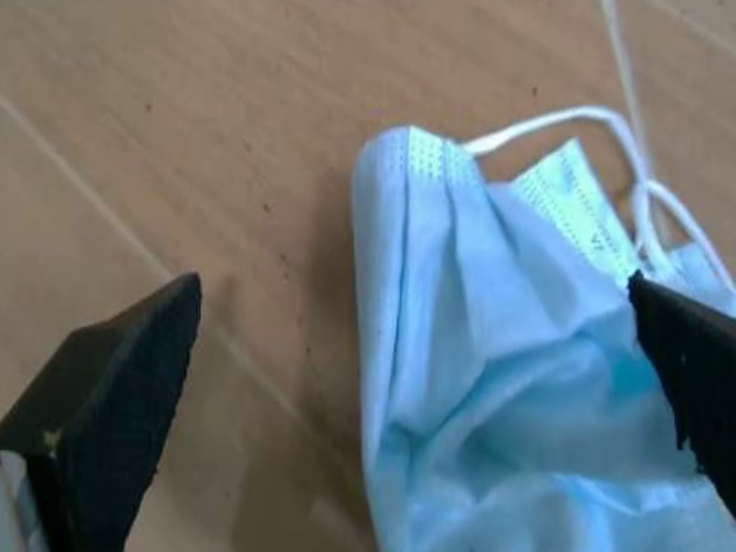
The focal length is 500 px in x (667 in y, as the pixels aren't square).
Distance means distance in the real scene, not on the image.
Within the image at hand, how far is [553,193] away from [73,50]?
0.197 metres

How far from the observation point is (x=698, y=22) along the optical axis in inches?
7.20

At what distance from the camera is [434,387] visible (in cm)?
12.6

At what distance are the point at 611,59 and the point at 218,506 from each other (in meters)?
0.183

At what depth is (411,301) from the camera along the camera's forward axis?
0.421 ft

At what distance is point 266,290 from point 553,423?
0.100 metres

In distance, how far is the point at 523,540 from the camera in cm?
12.3

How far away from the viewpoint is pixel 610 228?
0.169m

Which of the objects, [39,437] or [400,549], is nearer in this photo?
[39,437]

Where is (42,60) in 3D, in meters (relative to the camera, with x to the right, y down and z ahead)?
(-0.137, -0.068, 0.206)

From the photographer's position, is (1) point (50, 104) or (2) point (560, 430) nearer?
(2) point (560, 430)

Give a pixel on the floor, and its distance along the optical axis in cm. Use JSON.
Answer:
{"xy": [104, 108], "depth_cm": 19.8}

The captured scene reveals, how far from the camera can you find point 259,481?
0.163 m

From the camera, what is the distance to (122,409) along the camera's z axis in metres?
0.086

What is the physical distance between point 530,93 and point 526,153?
1.8 cm

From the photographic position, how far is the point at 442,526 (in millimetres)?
128

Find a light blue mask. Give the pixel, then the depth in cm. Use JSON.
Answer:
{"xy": [520, 432], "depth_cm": 12.7}

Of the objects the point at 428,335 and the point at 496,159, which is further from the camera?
the point at 496,159

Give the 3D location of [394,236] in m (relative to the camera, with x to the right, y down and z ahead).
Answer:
(0.007, -0.008, 0.131)
